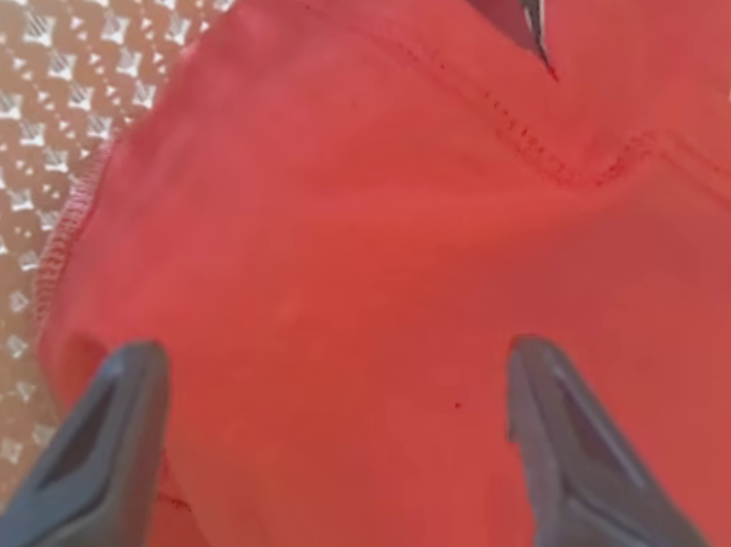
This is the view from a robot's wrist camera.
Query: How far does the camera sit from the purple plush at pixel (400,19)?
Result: No purple plush visible
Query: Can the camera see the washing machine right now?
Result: No
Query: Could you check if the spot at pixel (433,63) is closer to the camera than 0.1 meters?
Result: No
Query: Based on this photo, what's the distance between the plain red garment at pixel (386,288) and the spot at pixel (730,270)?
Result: Roughly 0.065 meters
